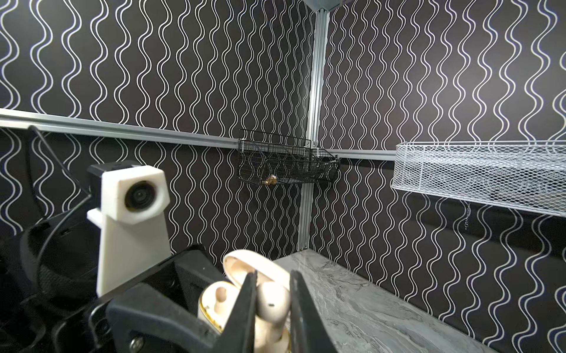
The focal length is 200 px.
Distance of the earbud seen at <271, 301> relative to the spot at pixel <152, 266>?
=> Around 13.2 cm.
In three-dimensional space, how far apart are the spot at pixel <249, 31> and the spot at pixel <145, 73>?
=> I'd say 34.8 cm.
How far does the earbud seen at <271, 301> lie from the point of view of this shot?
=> It's about 7.5 cm away.
